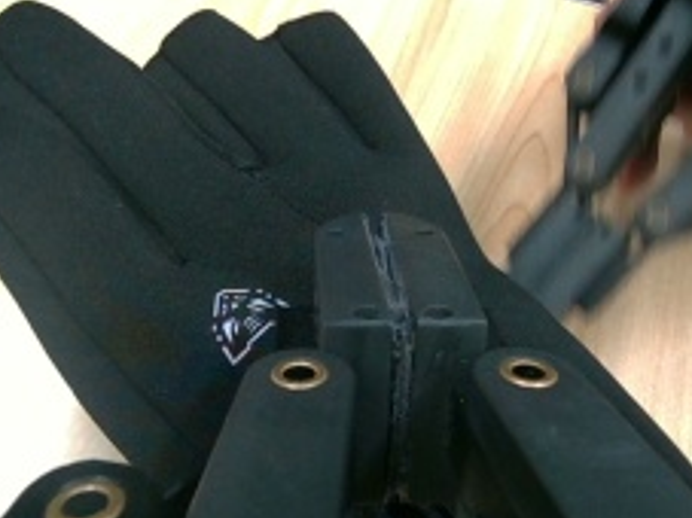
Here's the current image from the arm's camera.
**Say the depth of the spot at (266, 95). Give it in centimeters.**
23.2

**For this image, determine the depth of the spot at (492, 473). Give it in centimeters.**
7.3

**depth from camera for the spot at (571, 452)
Give it in centimeters.**
6.3

**I'm wondering how far the spot at (266, 95) is from the spot at (547, 443). Give it in centimeters.**
19.0

**Compare the spot at (531, 141) with the spot at (550, 495): which one is closer to the camera?**
spot at (550, 495)

